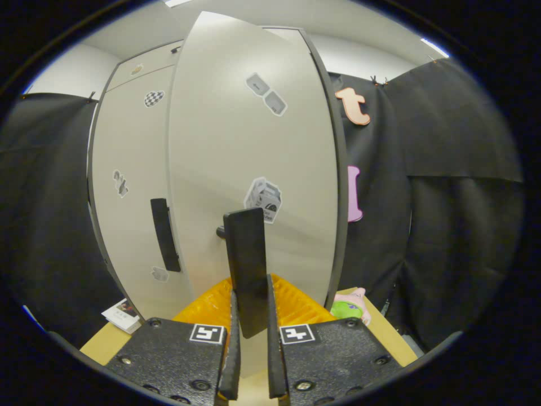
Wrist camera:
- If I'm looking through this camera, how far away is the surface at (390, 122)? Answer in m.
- About 0.806 metres
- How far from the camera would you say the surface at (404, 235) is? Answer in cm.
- About 86.4 centimetres
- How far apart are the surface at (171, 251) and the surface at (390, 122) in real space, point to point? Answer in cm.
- About 123.5 centimetres
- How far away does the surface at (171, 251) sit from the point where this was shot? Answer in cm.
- About 25.7 centimetres
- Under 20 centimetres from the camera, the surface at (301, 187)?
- No
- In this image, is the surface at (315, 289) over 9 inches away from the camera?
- Yes
